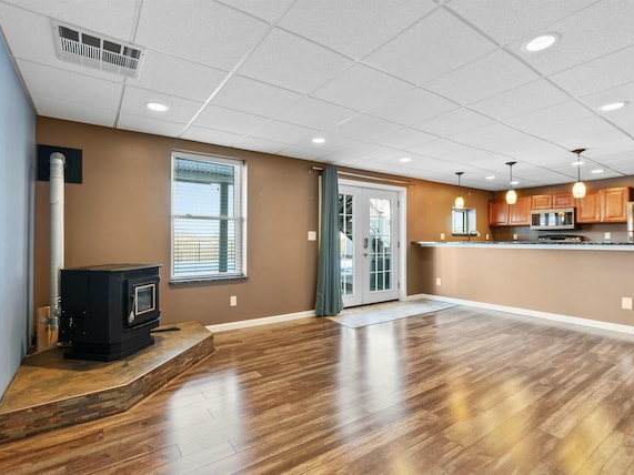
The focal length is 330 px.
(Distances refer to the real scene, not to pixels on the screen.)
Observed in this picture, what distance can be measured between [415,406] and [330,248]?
308cm

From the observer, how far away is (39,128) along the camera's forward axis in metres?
3.38

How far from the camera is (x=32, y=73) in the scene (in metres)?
2.56

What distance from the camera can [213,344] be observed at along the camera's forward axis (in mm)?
3728

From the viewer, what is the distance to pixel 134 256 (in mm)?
3891

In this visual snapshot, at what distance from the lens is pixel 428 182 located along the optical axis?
709 cm

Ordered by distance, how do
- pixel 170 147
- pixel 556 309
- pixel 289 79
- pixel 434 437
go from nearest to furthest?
pixel 434 437
pixel 289 79
pixel 170 147
pixel 556 309

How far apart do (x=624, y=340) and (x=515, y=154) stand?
275 cm

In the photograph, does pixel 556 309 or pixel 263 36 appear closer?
pixel 263 36

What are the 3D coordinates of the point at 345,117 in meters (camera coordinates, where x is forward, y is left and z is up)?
(3.46, -0.30, 1.25)

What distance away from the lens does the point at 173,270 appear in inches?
164

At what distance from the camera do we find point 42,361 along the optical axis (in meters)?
2.79

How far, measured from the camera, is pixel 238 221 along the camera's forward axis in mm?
4701

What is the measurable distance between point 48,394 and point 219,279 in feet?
7.51

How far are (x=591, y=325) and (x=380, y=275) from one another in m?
3.18

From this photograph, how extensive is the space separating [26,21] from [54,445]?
8.28ft

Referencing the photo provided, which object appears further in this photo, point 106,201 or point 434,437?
point 106,201

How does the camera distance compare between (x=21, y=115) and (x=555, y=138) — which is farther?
(x=555, y=138)

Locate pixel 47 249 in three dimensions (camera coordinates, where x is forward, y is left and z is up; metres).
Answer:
(3.35, 2.71, -0.12)

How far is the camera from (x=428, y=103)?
311 cm

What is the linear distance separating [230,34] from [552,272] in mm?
5410

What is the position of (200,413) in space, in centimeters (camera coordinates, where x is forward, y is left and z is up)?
(236, 83, -125)

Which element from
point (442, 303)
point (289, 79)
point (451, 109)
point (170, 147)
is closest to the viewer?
point (289, 79)
